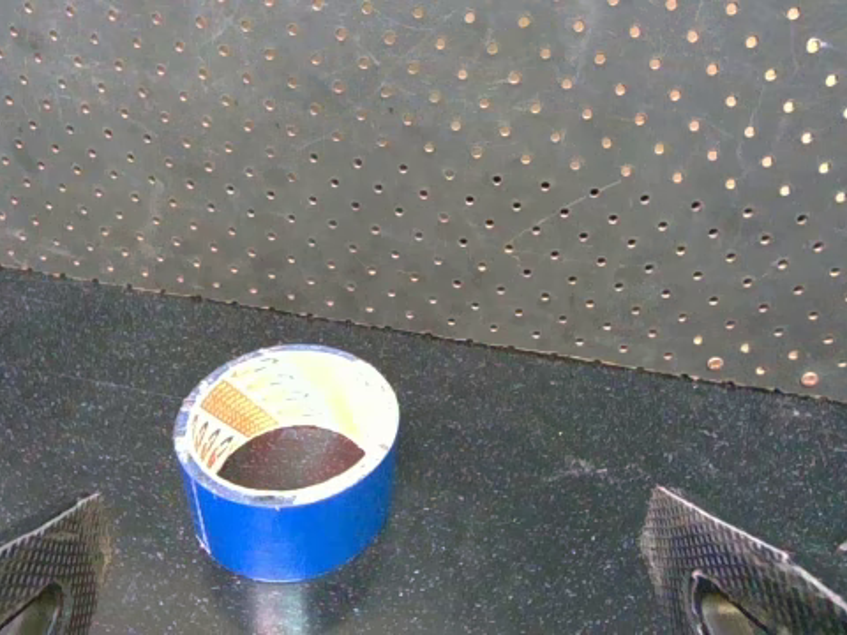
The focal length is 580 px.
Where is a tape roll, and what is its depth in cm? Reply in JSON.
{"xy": [284, 431], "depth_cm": 28.8}
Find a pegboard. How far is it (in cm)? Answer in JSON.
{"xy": [622, 182], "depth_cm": 29.4}
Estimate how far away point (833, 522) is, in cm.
25.8
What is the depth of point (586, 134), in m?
0.287
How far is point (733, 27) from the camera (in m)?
0.253
